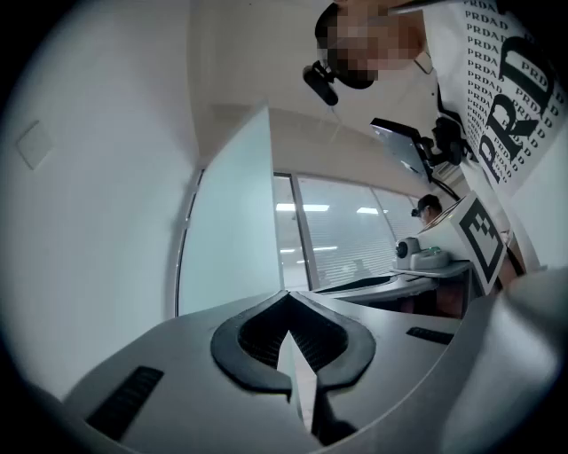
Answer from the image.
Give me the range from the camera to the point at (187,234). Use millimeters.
741 millimeters

